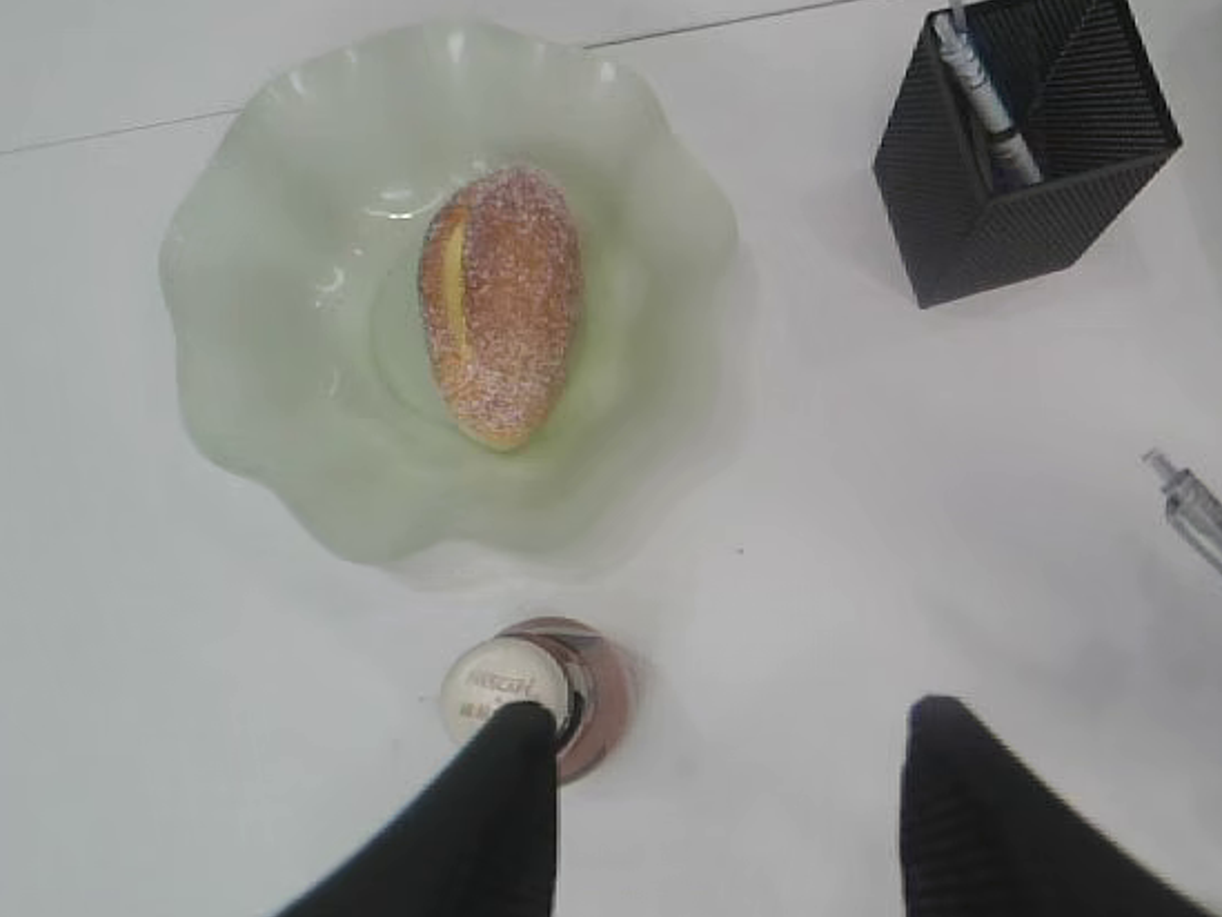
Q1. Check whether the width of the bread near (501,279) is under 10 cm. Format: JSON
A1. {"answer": true}

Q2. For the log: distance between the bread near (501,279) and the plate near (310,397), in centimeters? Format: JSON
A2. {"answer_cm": 10.2}

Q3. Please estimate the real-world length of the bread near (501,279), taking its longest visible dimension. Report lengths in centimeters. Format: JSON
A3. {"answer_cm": 10.9}

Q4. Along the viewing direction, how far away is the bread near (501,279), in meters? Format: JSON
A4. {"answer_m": 0.410}

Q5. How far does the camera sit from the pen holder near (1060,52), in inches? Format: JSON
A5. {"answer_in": 17.3}

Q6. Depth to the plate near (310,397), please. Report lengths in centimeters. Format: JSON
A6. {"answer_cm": 44.9}

